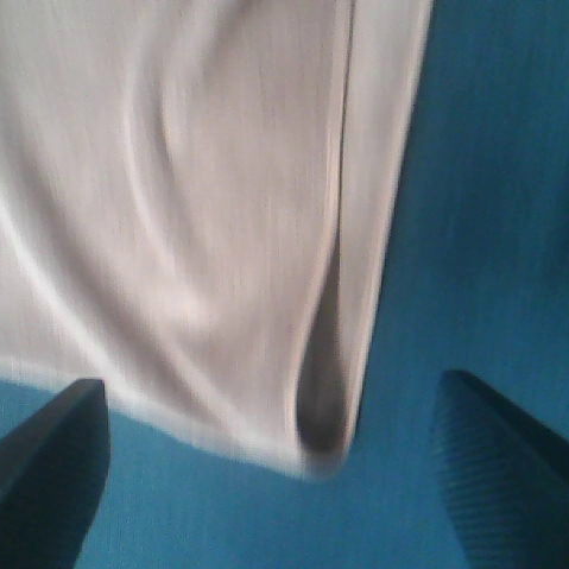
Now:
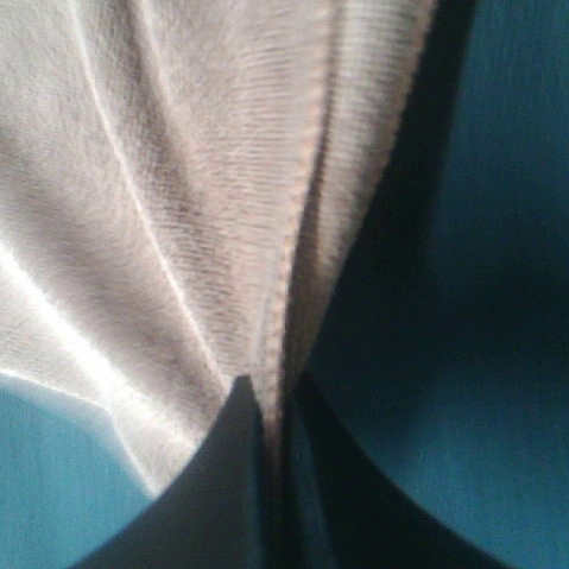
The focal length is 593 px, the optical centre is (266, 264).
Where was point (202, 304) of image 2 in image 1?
[209, 381]
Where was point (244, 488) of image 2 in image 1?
on the gripper
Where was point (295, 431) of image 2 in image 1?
on the gripper
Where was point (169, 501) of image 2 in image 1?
on the gripper
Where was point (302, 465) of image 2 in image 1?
on the gripper
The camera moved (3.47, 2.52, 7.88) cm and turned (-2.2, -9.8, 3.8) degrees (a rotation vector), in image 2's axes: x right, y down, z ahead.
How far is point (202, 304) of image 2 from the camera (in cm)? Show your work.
In image 1: (209, 381)
Lens distortion: small
Corrected for the turn = (209, 381) rotated by (2.2, 9.8, -3.8) degrees = (318, 358)
Parallax in x = 318 - 202 = 116 px
Pixels from centre = 318 - 266 = 52 px
Depth = (focal length × move right - pixels from centre × move ahead) / parallax = (593 × 3.47 - 52 × 7.88) / 116 = (2057.71 - 409.76) / 116 = 1647.95 / 116 = 14.2 cm
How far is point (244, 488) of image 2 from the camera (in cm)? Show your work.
In image 1: it moves with the camera, so can't triangulate
Depth ≈ 7.7 cm
